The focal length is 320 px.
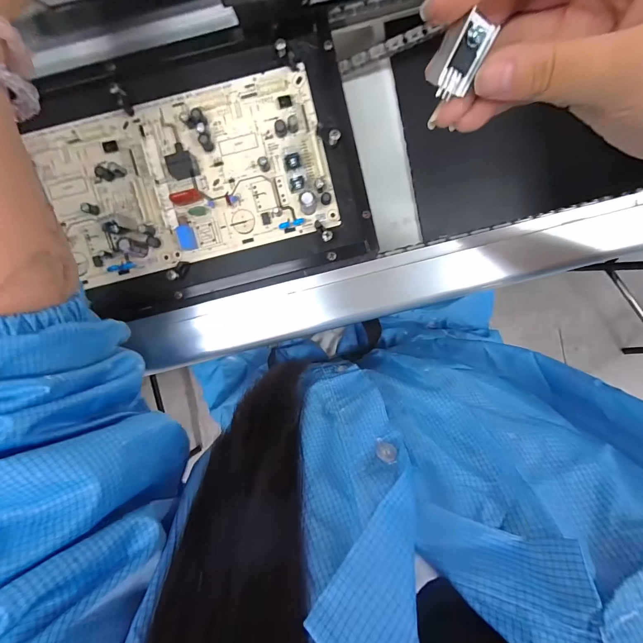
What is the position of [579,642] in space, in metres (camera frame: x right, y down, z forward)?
(0.095, 0.118, 0.119)

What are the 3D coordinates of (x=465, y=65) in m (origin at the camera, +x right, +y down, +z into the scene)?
(0.061, -0.108, 0.136)

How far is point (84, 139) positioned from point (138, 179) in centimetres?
5.1

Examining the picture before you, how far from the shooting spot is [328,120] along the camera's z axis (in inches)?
10.29

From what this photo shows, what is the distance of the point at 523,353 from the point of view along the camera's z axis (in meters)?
0.266

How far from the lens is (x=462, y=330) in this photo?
451 millimetres

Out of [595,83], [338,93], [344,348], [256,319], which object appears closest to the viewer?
[595,83]

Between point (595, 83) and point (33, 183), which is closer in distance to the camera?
point (595, 83)

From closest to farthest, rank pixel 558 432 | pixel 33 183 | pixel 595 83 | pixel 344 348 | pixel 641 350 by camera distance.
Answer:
1. pixel 595 83
2. pixel 33 183
3. pixel 558 432
4. pixel 344 348
5. pixel 641 350

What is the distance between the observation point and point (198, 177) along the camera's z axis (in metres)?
0.267

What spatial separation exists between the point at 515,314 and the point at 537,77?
1.118 metres

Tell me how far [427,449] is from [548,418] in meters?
0.083

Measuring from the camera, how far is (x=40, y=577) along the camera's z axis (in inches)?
5.12

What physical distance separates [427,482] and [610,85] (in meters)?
0.189

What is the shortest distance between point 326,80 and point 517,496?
12.34 inches

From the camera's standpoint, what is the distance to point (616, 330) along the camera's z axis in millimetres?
1047

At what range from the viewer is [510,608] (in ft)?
0.428

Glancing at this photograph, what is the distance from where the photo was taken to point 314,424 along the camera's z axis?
0.219 metres

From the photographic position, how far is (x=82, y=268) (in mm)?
272

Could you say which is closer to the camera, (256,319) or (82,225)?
(82,225)

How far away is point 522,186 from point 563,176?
3.7 centimetres

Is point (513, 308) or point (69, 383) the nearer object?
point (69, 383)

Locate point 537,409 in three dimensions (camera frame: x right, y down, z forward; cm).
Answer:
(14.2, 5.8, 21.3)
